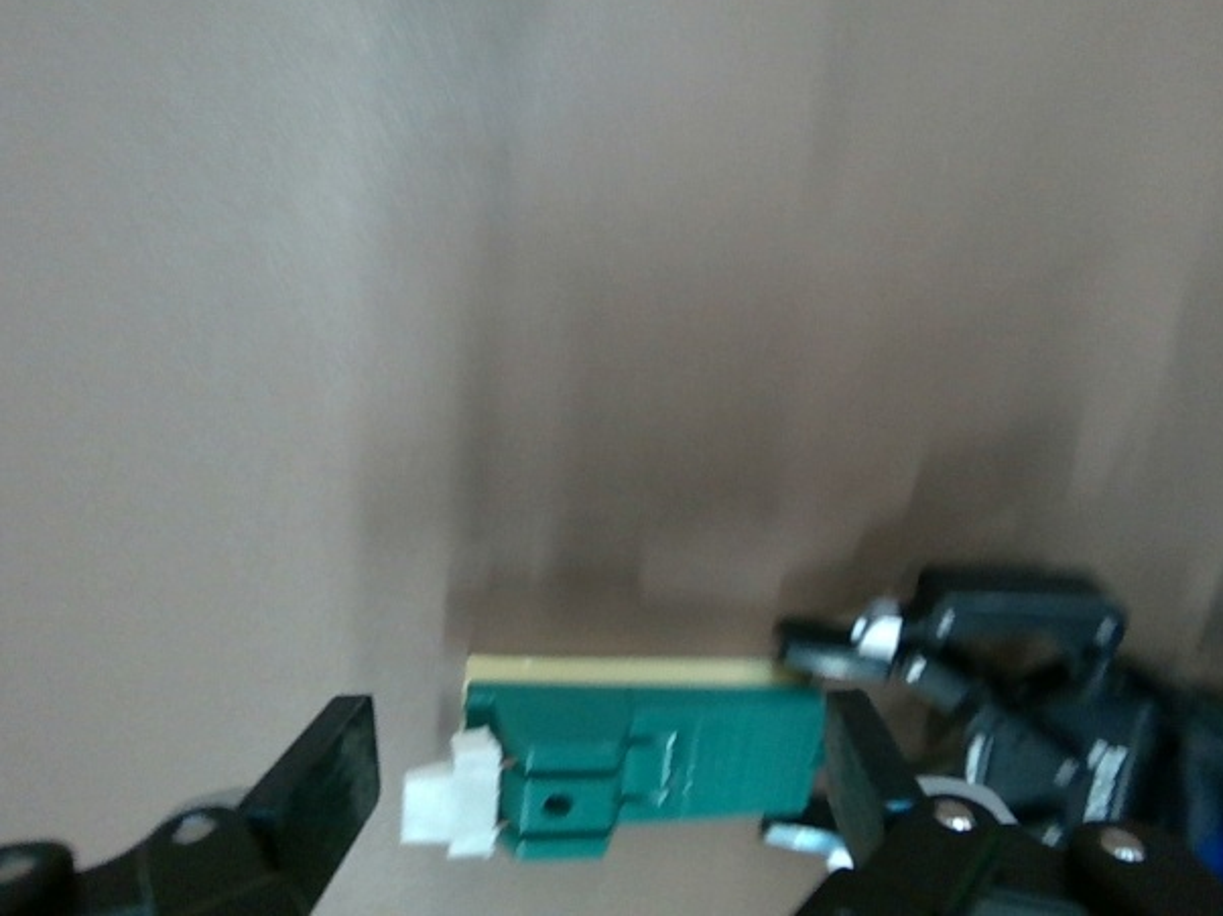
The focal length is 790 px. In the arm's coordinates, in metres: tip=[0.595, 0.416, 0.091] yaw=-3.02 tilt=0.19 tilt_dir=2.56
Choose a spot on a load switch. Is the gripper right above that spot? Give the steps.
Load switch: pixel (651, 756)
Spot straight below the gripper: (574, 540)
Error right in the picture ~ 0.020 m
Error up in the picture ~ -0.065 m
Picture right, in the arm's axes = (cos(yaw), sin(yaw)) = (cos(-3.02), sin(-3.02)) = (-0.993, -0.121)
Picture up, in the arm's axes = (-sin(yaw), cos(yaw)) = (0.121, -0.993)
Move = error right * picture right + error up * picture up = 0.020 * (-0.993, -0.121) + (-0.065) * (0.121, -0.993) = (-0.028, 0.062) m
Goal = tip + move = (0.595, 0.416) + (-0.028, 0.062) = (0.567, 0.478) m
Distance to move = sqrt((-0.028)**2 + 0.062**2) = 0.068 m
Lined up (within 0.02 m)? 0.068 >= 0.02, so no
